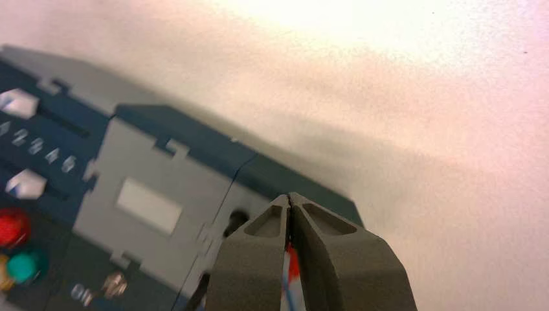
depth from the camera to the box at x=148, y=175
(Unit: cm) 20.0 centimetres
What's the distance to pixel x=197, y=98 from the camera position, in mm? 275 millimetres
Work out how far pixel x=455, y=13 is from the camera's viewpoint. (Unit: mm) 233 millimetres
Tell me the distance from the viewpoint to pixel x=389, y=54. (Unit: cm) 24.5 centimetres
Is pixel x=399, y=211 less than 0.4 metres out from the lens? yes
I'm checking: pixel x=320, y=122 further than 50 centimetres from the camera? no
